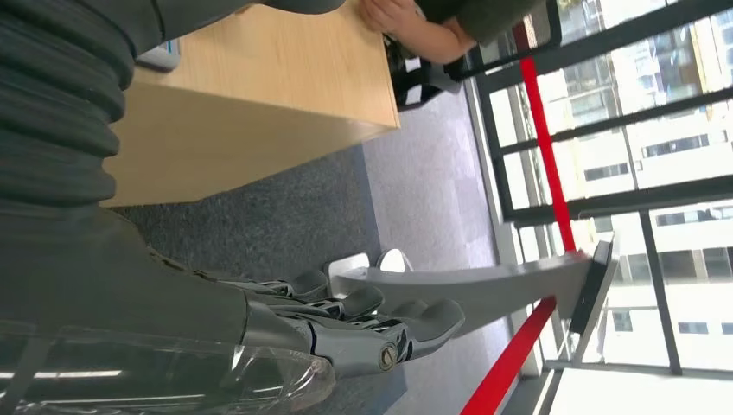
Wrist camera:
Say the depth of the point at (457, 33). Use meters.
0.861 m
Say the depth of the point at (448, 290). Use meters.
1.306 m
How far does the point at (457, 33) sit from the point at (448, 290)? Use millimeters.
826 mm
